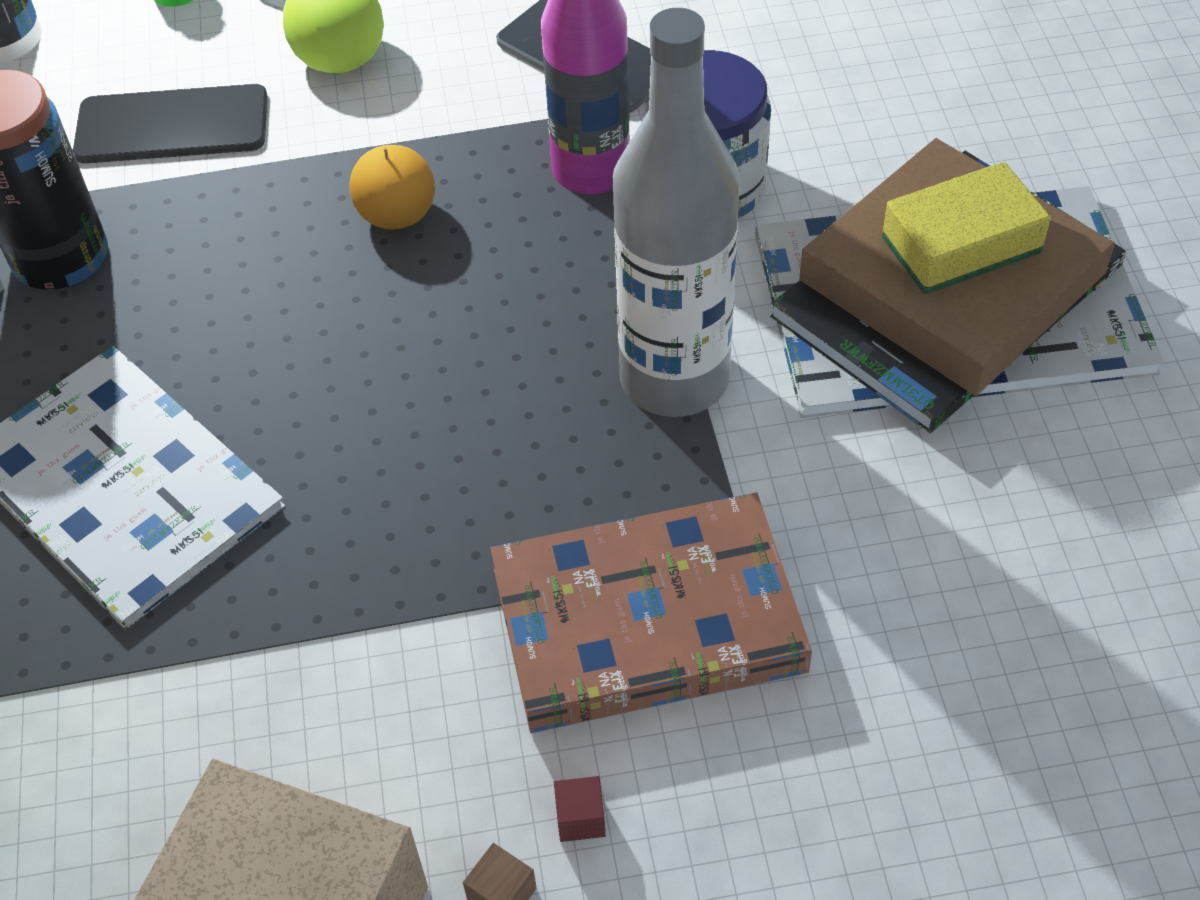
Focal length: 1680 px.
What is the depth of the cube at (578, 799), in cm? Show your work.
Real size ≈ 3.4 cm
Endpoints: (576, 778), (583, 838)
Size in the image = √((583 - 576)² + (838 - 778)²) = 60 px
Depth = focal length × real size / size in the image = 1680 × 3.4 / 60 = 95.2 cm
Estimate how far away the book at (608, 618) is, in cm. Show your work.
Real size ≈ 17.2 cm
Endpoints: (509, 640), (786, 580)
Size in the image = √((786 - 509)² + (640 - 580)²) = 283 px
Depth = focal length × real size / size in the image = 1680 × 17.2 / 283 = 102.1 cm
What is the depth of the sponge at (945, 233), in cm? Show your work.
Real size ≈ 9.9 cm
Endpoints: (894, 252), (1037, 201)
Size in the image = √((1037 - 894)² + (252 - 201)²) = 152 px
Depth = focal length × real size / size in the image = 1680 × 9.9 / 152 = 109.4 cm
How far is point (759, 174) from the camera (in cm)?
121.5
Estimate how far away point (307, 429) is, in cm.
113.5
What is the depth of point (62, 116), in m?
1.330
